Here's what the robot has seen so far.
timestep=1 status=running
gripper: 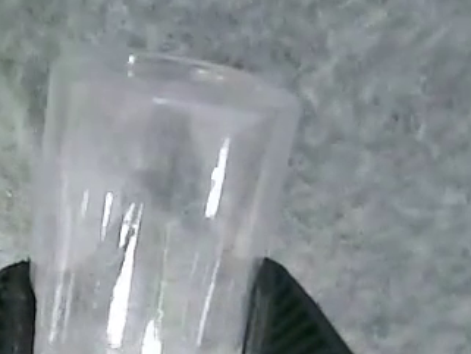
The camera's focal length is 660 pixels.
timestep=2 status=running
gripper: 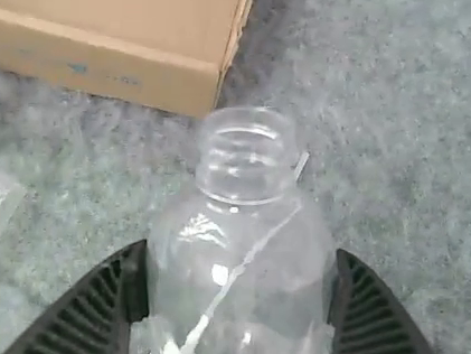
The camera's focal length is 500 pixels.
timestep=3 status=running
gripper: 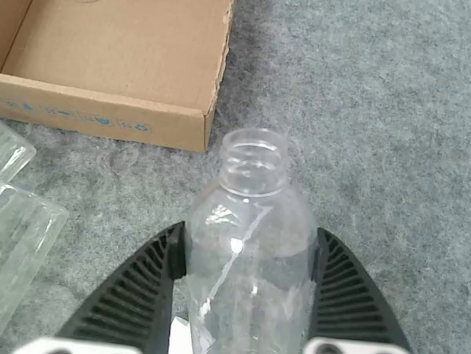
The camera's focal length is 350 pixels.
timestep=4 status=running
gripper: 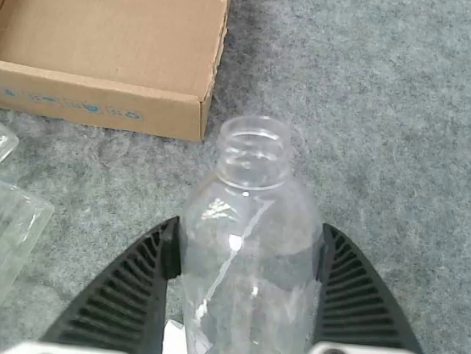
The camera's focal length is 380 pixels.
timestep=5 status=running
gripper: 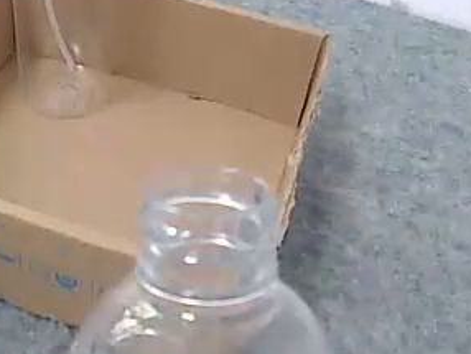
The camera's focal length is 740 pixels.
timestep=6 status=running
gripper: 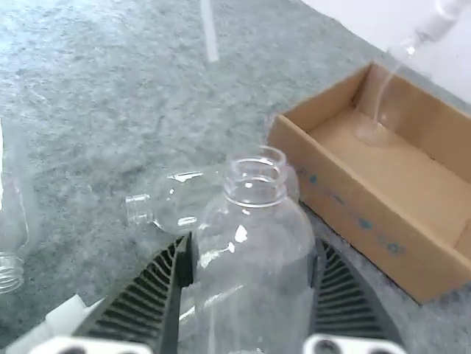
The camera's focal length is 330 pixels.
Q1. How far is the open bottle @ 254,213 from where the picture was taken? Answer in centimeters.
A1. 12.0

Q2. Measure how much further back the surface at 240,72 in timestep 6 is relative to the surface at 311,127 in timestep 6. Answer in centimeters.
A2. 6.3

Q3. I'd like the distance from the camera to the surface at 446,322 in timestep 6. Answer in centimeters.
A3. 24.0

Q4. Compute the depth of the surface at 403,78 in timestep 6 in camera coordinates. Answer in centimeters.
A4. 32.5

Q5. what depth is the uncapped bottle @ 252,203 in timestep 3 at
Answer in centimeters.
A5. 12.3

